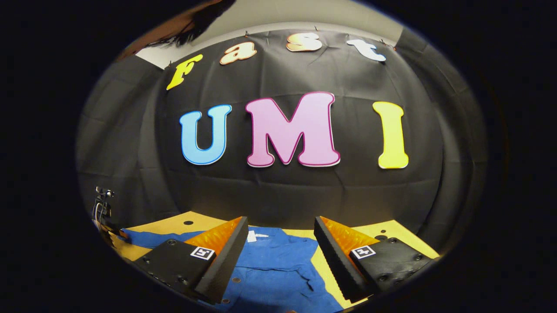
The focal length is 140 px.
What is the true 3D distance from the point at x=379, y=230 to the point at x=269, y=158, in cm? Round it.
Just about 58 centimeters.
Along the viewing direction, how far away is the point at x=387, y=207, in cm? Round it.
The depth is 44 centimeters.
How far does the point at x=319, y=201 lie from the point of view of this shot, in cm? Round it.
I'd estimate 50 centimeters.
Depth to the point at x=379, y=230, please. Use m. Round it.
It's about 0.40 meters away.
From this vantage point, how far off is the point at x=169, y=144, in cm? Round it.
61 centimeters from the camera.
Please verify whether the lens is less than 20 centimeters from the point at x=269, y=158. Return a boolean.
False
